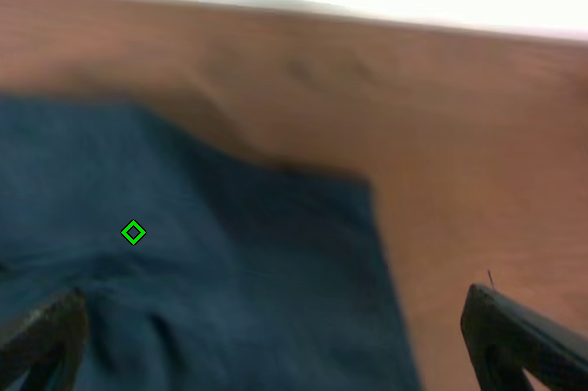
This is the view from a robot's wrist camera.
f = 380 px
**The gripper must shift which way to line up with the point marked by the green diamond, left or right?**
Left.

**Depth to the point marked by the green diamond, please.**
Around 34.5 cm.

